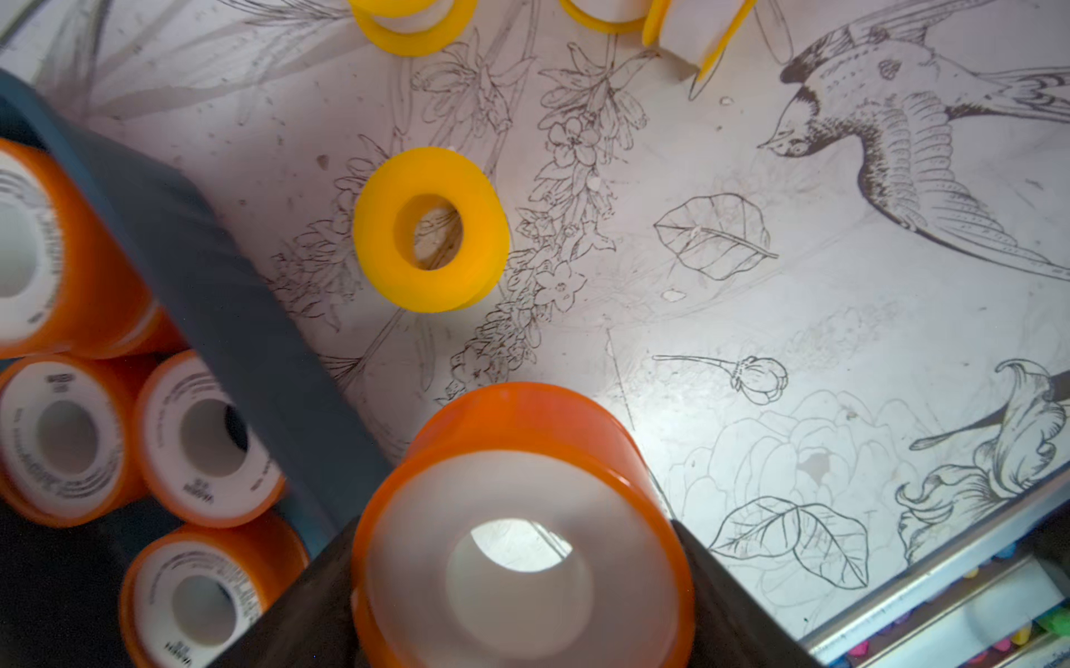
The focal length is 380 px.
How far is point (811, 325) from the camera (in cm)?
15.4
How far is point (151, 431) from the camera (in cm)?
15.4
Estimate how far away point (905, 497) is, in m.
0.156
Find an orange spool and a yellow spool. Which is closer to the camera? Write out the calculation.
Orange spool: pixel (202, 583), depth ~ 16.4 cm
Yellow spool: pixel (421, 177), depth ~ 13.9 cm
Comparison: 13.9 < 16.4
Answer: yellow spool
